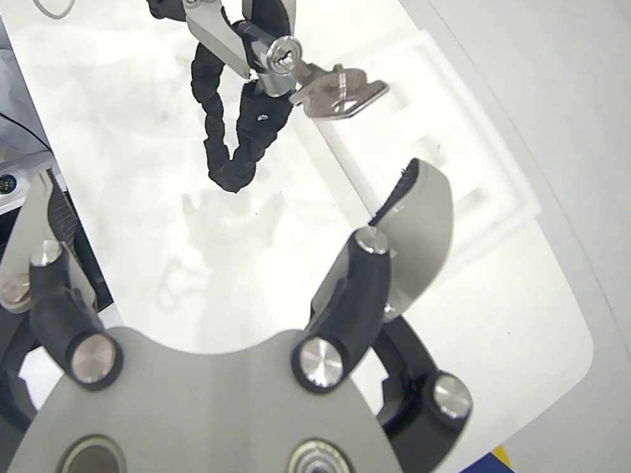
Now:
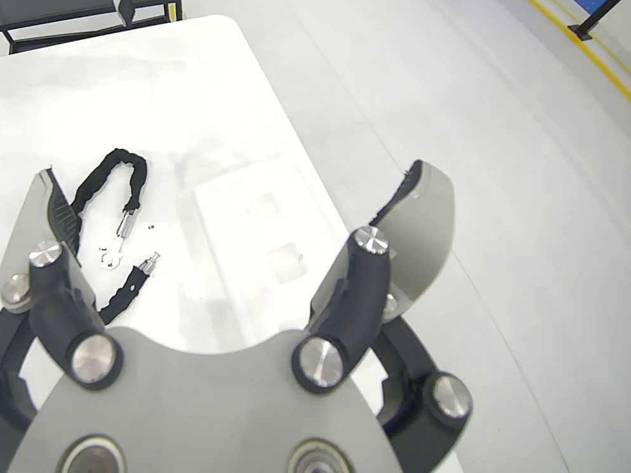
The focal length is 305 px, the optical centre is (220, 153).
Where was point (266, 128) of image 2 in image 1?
[366, 6]
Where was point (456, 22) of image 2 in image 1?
out of view
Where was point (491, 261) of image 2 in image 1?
[548, 125]
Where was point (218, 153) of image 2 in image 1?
[316, 45]
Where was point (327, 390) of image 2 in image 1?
on the gripper
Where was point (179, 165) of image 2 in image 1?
hidden
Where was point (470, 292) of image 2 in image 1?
[527, 158]
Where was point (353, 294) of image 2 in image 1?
on the gripper
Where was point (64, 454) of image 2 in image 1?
on the gripper
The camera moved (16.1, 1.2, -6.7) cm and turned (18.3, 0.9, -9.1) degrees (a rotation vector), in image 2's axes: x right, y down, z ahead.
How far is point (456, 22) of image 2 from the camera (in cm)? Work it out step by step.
Match in image 1: out of view, so can't triangulate
Depth ≈ 173.3 cm
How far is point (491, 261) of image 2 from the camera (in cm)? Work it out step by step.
Match in image 1: (548, 125)
Lens distortion: too large to triangulate
Depth ≈ 106.5 cm
